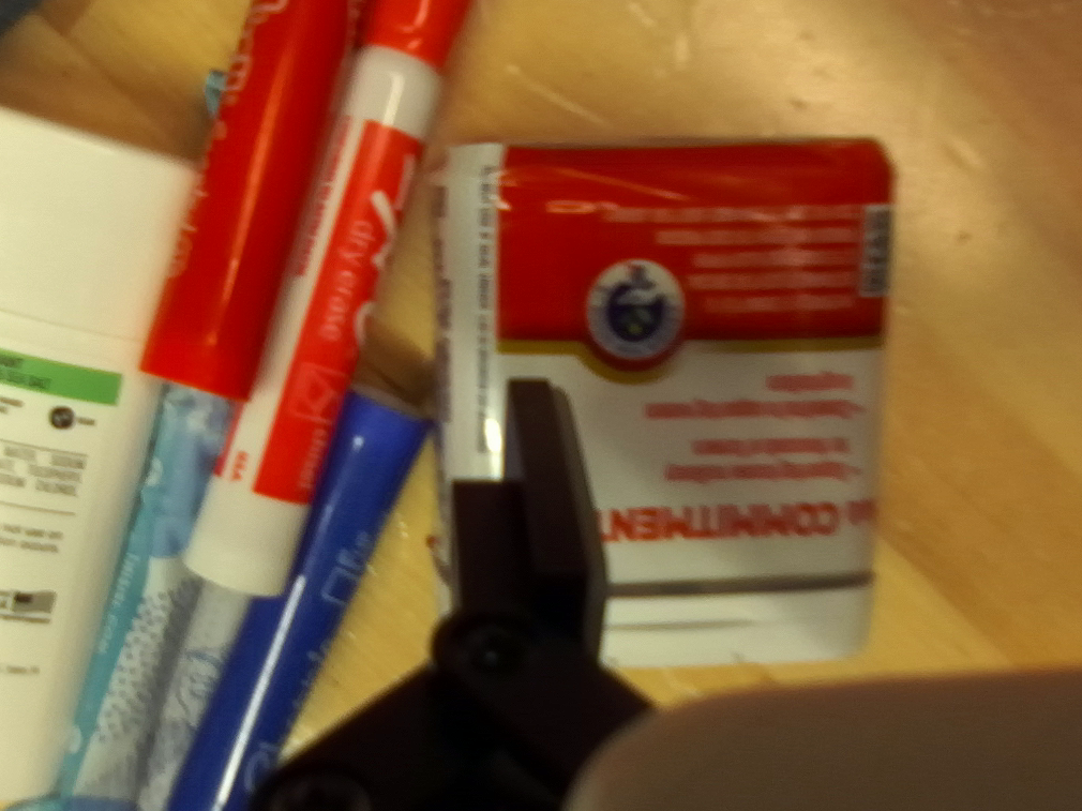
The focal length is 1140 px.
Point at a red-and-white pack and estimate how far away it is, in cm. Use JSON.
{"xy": [724, 411], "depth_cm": 17.3}
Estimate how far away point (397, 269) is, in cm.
21.0
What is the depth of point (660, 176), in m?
0.17
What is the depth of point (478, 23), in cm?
20.1
